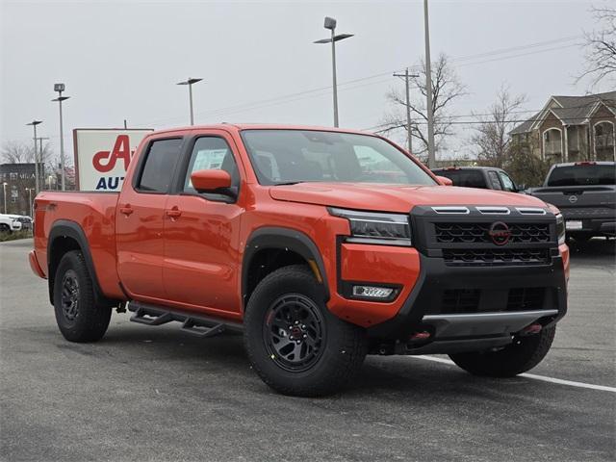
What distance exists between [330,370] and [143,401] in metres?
1.22

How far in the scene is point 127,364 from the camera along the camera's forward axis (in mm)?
7402

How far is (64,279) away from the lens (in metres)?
8.76

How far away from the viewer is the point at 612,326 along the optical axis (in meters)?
9.37

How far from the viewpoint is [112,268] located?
796cm

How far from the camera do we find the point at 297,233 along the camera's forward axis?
5.89 m

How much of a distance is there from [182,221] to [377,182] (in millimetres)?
1494

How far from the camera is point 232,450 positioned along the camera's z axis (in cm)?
471

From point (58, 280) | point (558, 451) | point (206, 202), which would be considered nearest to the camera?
point (558, 451)

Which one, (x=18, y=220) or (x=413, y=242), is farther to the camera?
(x=18, y=220)

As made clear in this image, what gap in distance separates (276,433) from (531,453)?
4.41 feet

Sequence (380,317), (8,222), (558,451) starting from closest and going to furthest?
1. (558,451)
2. (380,317)
3. (8,222)

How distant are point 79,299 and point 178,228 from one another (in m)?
1.85

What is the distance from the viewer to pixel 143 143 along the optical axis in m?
8.11

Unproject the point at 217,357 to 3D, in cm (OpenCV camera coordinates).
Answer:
(-75, 104, 769)

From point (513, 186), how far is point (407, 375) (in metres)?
15.1

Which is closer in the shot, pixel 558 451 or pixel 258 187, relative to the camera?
pixel 558 451

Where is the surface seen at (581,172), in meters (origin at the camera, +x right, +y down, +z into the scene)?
(5.63, -1.20, 19.20)

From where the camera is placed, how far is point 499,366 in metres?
6.74

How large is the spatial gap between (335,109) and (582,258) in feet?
51.8

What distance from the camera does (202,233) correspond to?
6.79 m

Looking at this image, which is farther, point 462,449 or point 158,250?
point 158,250

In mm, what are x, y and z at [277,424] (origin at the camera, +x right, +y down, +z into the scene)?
(-170, 1090, 5254)
